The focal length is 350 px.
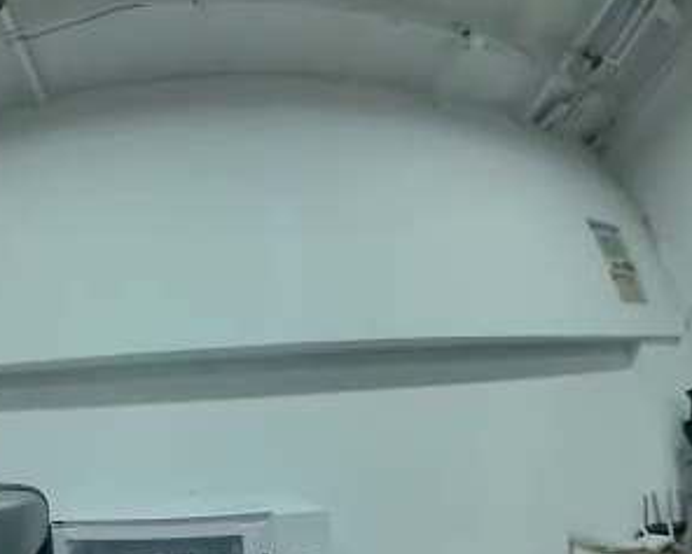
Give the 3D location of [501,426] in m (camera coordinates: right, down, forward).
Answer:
(0.702, 0.584, 1.513)

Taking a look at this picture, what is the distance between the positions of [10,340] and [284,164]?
1340 mm

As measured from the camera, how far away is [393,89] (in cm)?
221.8

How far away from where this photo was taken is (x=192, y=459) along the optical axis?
39.79 inches

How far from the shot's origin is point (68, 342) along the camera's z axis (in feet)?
3.058

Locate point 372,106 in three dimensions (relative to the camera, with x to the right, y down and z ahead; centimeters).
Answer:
(18.5, -92.0, 205.3)

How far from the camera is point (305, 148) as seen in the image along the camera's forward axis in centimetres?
171.1

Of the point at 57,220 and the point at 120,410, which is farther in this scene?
the point at 57,220

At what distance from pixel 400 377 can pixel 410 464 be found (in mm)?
336

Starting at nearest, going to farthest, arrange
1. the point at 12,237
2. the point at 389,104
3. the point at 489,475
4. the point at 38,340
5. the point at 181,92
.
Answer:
the point at 38,340 → the point at 12,237 → the point at 489,475 → the point at 181,92 → the point at 389,104

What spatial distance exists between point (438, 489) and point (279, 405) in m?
0.708

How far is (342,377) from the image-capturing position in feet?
4.452

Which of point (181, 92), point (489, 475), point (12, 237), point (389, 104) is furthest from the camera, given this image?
point (389, 104)

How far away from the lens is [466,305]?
5.111 feet

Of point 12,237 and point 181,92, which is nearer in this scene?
point 12,237

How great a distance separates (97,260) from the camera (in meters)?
1.115

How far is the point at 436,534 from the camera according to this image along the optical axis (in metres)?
1.194

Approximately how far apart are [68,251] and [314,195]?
3.359 ft

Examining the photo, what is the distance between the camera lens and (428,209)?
1.757 metres

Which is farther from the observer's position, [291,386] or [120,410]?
[291,386]

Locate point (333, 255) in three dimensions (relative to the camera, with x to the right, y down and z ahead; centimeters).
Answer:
(-4.8, -8.1, 144.5)

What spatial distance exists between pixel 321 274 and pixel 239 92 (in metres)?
1.133

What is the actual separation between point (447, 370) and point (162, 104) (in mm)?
1805
